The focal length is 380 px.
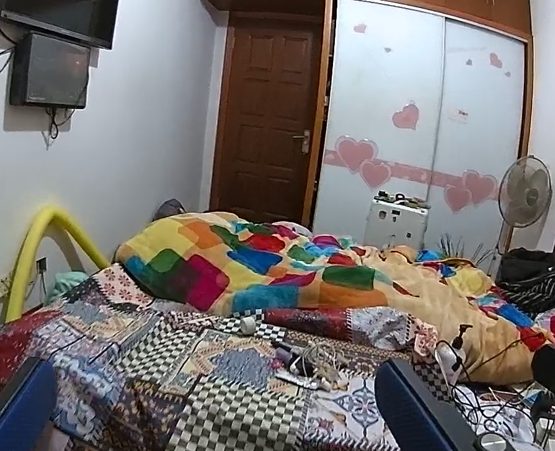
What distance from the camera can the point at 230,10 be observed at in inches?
118.79

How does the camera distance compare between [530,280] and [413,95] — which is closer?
[530,280]

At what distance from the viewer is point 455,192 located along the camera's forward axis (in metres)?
2.471

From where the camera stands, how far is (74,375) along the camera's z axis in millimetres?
501

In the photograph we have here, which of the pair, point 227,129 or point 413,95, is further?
point 227,129

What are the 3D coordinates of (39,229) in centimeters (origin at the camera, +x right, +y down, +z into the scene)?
(-95.2, 0.4, 132.5)

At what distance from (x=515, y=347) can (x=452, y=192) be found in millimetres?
1795

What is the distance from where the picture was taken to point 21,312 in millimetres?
1189

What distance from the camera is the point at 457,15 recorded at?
219.5 cm

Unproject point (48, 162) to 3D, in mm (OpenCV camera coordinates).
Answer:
(-962, -286, 1396)

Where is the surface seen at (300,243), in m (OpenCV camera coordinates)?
(0.089, 0.068, 1.471)

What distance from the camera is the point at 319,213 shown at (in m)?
2.631

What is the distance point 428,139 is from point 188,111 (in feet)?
5.844

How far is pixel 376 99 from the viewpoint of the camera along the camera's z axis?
2.442m

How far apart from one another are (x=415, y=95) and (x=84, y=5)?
206.7 cm

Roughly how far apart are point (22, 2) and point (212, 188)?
2508mm

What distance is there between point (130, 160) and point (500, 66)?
2623 mm

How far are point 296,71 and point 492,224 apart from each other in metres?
1.962

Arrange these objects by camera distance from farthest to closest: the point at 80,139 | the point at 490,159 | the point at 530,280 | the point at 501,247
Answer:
the point at 490,159 → the point at 501,247 → the point at 80,139 → the point at 530,280

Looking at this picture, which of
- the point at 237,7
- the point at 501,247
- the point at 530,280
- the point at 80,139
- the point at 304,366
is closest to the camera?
the point at 304,366

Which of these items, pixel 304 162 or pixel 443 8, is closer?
pixel 443 8

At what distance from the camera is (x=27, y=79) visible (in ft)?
3.555

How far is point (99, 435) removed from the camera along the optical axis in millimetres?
483
